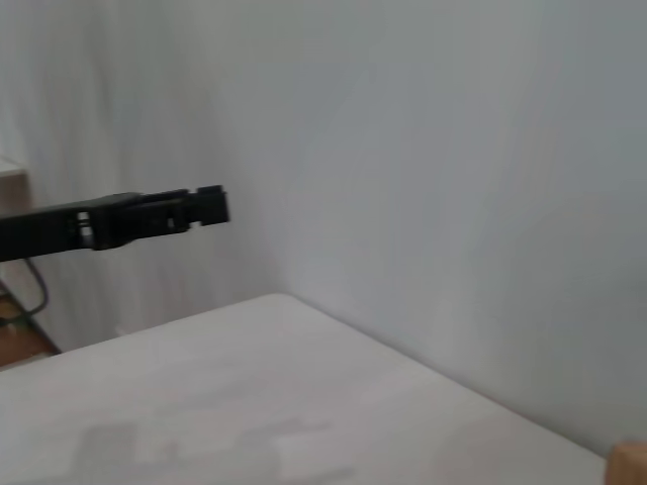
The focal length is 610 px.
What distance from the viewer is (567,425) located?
547 mm

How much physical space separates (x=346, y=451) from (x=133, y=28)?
86.5cm

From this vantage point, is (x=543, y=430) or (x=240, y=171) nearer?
(x=543, y=430)

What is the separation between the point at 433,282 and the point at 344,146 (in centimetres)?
19.0

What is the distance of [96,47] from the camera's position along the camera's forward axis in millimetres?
1254

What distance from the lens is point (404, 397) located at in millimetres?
615

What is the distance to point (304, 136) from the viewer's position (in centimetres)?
76.1

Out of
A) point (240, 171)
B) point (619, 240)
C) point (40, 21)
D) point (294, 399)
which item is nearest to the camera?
point (619, 240)

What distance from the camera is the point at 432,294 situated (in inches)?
25.37

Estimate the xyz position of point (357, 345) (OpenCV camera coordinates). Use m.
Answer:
(0.032, 0.120, 0.728)

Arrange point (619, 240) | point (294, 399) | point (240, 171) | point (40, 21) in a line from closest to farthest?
point (619, 240) → point (294, 399) → point (240, 171) → point (40, 21)

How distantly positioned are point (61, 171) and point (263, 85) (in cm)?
108.2

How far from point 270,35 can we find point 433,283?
1.239ft

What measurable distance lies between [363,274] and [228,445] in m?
0.264

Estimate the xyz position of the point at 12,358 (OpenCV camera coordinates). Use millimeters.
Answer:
(-1264, 454, 2460)

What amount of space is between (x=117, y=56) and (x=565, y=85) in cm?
94.6

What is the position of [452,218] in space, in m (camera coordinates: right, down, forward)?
(0.119, -0.025, 0.596)

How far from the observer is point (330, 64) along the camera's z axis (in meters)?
0.691

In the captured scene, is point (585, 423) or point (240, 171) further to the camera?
point (240, 171)

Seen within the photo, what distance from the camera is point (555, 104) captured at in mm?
482

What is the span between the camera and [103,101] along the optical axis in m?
1.294

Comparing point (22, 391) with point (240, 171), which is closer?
point (22, 391)

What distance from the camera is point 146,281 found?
1351 mm
